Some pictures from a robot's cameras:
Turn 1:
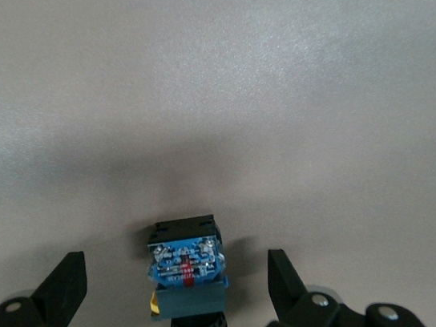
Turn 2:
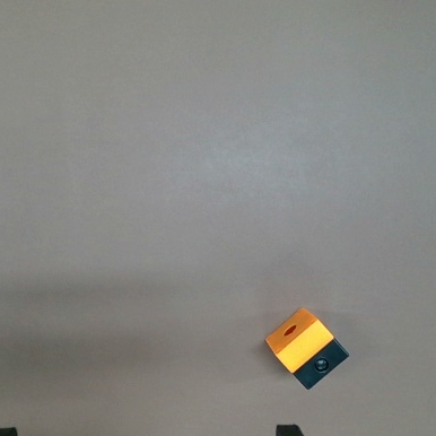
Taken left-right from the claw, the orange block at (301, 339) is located 6.8 inches to the right.
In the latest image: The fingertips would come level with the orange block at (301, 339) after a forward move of 15.1 inches.
